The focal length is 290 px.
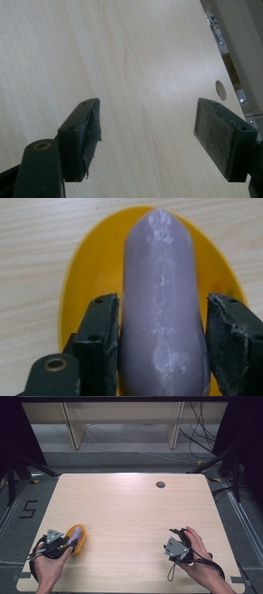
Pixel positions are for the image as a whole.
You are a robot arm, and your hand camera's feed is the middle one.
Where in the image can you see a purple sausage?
(163, 316)

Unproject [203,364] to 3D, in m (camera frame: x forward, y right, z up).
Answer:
(0.083, 0.021, -0.020)

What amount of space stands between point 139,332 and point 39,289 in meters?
0.123

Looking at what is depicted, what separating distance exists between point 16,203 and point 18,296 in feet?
0.298

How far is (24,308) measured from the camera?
0.182 meters

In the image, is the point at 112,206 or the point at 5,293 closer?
the point at 5,293

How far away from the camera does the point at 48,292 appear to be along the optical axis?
0.189 meters

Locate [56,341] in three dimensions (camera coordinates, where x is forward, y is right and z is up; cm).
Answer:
(17.1, -4.3, -2.6)

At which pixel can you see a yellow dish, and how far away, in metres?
[84,276], 0.146 metres

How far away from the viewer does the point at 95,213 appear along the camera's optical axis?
232 millimetres

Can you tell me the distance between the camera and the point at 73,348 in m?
0.074

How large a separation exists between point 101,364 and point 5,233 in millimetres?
178

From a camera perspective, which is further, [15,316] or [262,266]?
[262,266]

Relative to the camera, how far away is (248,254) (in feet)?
0.697

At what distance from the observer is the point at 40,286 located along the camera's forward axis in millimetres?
191

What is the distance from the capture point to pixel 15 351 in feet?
0.547

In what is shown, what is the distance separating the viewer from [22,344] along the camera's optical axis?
169mm

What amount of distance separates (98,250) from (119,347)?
0.227 ft

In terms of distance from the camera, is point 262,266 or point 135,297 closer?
point 135,297
